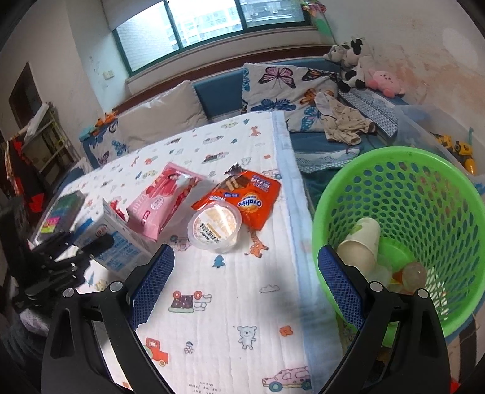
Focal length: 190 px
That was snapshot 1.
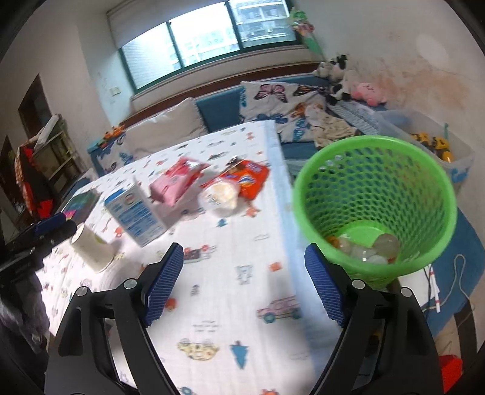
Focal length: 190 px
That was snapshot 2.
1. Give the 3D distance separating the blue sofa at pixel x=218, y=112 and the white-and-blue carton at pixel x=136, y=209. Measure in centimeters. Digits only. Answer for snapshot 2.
114.2
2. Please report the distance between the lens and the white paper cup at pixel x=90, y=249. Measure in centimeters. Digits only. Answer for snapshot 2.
24.6
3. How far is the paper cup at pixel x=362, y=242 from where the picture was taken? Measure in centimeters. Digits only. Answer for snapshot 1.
23.1
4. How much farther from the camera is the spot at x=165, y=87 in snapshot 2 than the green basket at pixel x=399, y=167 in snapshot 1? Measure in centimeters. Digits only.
143.1
